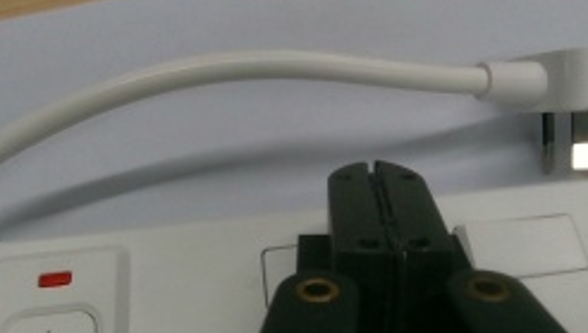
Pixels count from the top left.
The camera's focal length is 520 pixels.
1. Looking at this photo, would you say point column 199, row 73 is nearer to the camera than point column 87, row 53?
yes
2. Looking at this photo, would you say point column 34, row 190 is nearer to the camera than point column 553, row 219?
no
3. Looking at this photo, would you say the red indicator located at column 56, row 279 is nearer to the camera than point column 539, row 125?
yes
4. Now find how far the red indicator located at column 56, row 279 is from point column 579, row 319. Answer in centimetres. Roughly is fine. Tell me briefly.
Estimated: 11 centimeters.
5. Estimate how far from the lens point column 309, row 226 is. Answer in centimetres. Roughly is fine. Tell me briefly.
Close to 11 centimeters.
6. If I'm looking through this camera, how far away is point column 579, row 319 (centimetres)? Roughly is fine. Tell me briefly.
It's roughly 11 centimeters from the lens.
